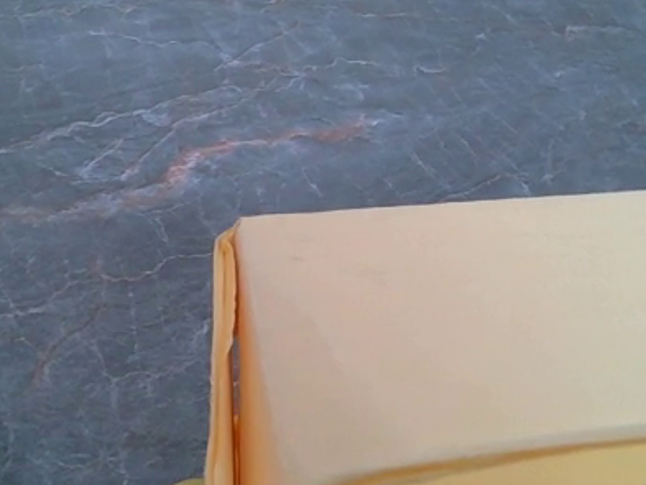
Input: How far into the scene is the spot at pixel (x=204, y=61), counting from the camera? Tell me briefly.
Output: The distance between the lens and the spot at pixel (x=204, y=61) is 26.0 cm.
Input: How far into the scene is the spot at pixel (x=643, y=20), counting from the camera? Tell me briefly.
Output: The distance between the lens and the spot at pixel (x=643, y=20) is 35.8 cm.
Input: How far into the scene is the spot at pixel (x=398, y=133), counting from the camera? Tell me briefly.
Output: The distance between the lens and the spot at pixel (x=398, y=133) is 25.7 cm.
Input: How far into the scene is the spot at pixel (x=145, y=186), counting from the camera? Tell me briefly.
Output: The distance between the lens and the spot at pixel (x=145, y=186) is 21.1 cm.
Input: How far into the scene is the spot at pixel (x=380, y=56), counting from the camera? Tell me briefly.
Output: The distance between the lens and the spot at pixel (x=380, y=56) is 28.7 cm.
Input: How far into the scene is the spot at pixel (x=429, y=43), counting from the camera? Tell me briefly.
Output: The distance between the lens and the spot at pixel (x=429, y=43) is 30.2 cm.
